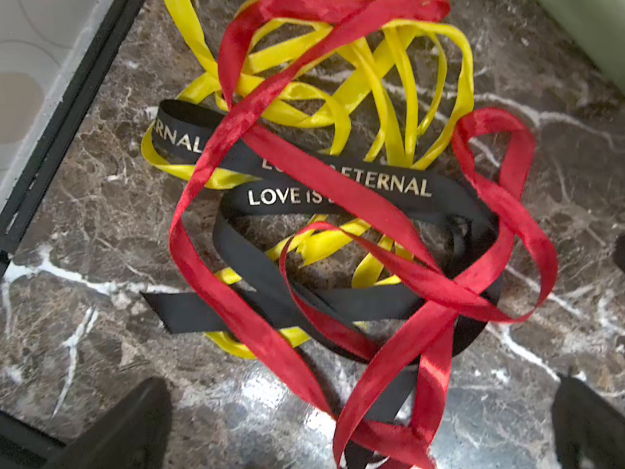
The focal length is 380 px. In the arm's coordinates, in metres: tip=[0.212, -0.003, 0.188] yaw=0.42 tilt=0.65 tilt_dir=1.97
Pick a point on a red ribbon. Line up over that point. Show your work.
Red ribbon: at (358, 17)
Spot straight below the gripper: (355, 308)
Offset right in the picture ≈ 0.002 m
Offset up in the picture ≈ 0.186 m
Picture right, in the arm's axes = (cos(yaw), sin(yaw)) = (cos(0.42), sin(0.42)) = (0.913, 0.408)
Picture up, in the arm's axes = (-sin(yaw), cos(yaw)) = (-0.408, 0.913)
Move = offset right × picture right + offset up × picture up = 0.002 × (0.913, 0.408) + 0.186 × (-0.408, 0.913) = (-0.074, 0.171) m
Target = tip + move = (0.212, -0.003) + (-0.074, 0.171) = (0.138, 0.168) m
Distance to move = √((-0.074)² + 0.171²) = 0.186 m
Lined up before moving (within 0.02 m)? 0.186 ≥ 0.02, so no
